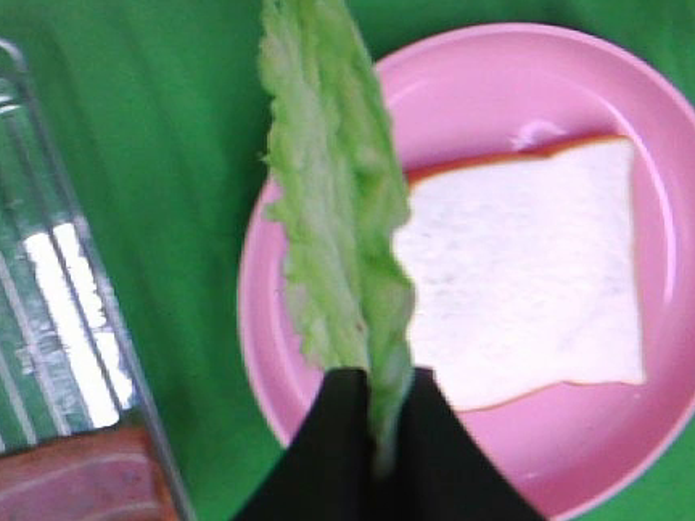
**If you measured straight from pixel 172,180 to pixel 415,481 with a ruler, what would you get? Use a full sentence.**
The estimated distance from pixel 415,481 to pixel 172,180 is 24 centimetres.

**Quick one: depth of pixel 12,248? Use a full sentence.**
The depth of pixel 12,248 is 31 centimetres.

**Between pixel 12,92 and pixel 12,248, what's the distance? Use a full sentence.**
As the crow flies, pixel 12,92 to pixel 12,248 is 6 centimetres.

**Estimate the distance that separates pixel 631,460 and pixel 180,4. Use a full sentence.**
Pixel 631,460 and pixel 180,4 sit about 26 centimetres from each other.

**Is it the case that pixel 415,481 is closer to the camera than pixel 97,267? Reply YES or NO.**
YES

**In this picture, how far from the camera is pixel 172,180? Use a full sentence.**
From the lens, pixel 172,180 is about 31 centimetres away.

